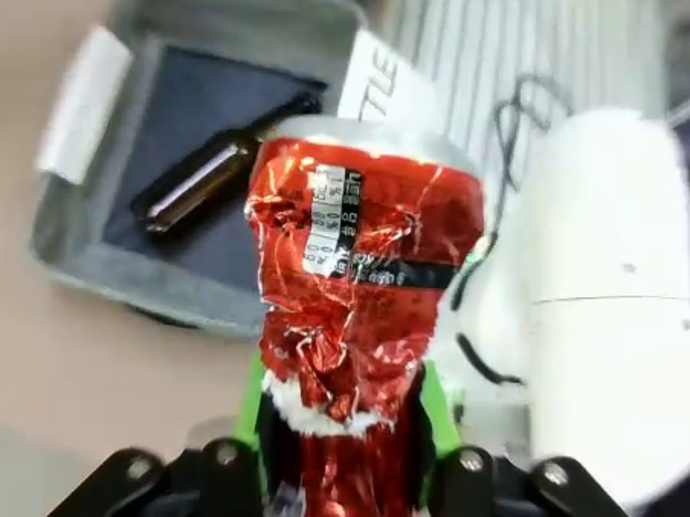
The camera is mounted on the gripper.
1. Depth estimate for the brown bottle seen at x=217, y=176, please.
0.479 m
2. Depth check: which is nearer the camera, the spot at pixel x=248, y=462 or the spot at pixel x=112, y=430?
The spot at pixel x=248, y=462
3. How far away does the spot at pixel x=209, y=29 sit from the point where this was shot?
0.518 m
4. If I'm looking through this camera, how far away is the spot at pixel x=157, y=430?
0.456 m
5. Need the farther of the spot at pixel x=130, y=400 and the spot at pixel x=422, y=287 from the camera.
The spot at pixel x=130, y=400
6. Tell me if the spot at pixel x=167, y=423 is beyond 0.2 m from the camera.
Yep
